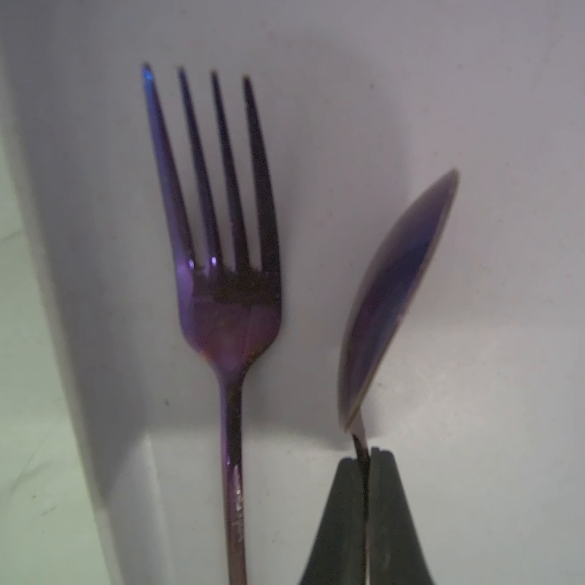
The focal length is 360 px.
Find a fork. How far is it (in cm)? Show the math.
Position in the image: (229, 299)
Opposite edges: (181, 326), (280, 311)
Size in pixels = √((280 - 181)² + (326 - 311)²) = 100 px
True size ≈ 2.3 cm
Distance from the camera = focal length × true size / size in pixels = 360 × 2.3 / 100 = 8.3 cm
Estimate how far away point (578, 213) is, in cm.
9.3
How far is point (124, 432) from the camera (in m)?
0.094
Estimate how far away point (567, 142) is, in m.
0.087
